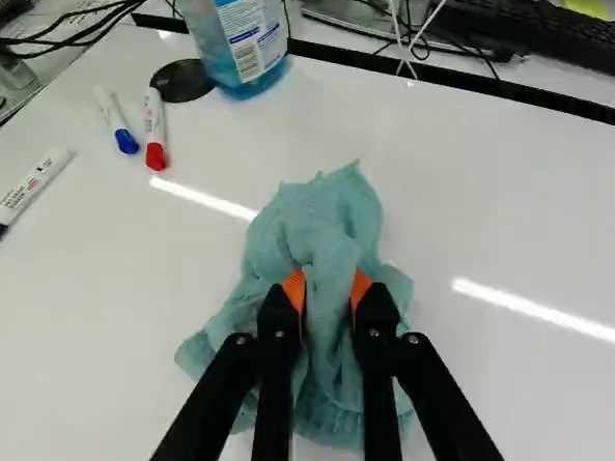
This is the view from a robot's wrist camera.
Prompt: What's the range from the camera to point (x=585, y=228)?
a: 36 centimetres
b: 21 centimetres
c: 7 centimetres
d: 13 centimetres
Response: b

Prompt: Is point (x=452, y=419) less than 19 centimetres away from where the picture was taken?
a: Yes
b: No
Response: a

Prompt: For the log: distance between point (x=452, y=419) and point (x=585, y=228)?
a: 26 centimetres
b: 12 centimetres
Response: a

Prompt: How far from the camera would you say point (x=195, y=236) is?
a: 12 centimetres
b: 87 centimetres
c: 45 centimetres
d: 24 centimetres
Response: d

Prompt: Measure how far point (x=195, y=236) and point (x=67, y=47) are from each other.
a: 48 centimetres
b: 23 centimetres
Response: a

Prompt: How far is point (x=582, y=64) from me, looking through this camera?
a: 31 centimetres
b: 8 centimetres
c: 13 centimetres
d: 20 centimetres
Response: a

